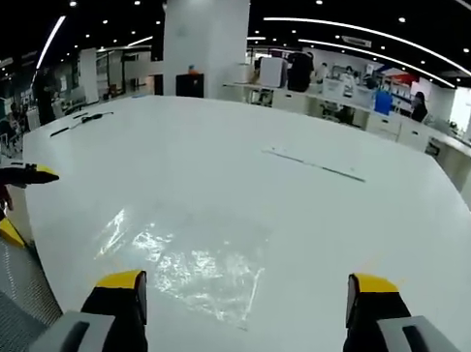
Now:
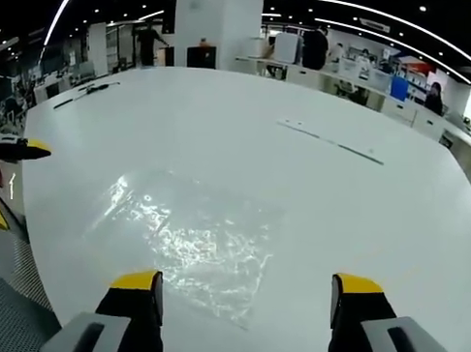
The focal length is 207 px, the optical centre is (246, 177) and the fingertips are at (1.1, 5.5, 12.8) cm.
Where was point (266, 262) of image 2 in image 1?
[260, 275]
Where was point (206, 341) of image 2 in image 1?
[211, 342]
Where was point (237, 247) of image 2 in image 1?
[232, 262]
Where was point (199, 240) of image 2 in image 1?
[198, 258]
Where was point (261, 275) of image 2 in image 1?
[255, 286]
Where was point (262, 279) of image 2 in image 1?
[256, 290]
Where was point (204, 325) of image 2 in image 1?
[207, 329]
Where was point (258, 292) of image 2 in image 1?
[254, 300]
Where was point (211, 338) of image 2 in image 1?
[215, 340]
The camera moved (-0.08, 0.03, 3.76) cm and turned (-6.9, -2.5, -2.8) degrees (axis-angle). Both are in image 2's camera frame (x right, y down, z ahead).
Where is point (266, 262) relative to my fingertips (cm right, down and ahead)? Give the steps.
In image 1: (260, 275)
Lens distortion: too large to triangulate
Estimated depth ≈ 21.0 cm
Right of the camera ≈ 2.3 cm
Down from the camera ≈ 9.2 cm
From the fingertips = (right, down, depth) - fingertips = (2.3, 9.2, 21.0) - (1.1, 5.5, 12.8) = (1.2, 3.7, 8.2) cm
Would the fingertips close on that exact spot? no
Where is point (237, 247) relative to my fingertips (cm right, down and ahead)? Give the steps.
In image 1: (232, 262)
Lens distortion: too large to triangulate
Estimated depth ≈ 22.4 cm
Right of the camera ≈ -0.9 cm
Down from the camera ≈ 7.9 cm
From the fingertips = (right, down, depth) - fingertips = (-0.9, 7.9, 22.4) - (1.1, 5.5, 12.8) = (-2.0, 2.4, 9.6) cm
Would the fingertips close on that exact spot? no
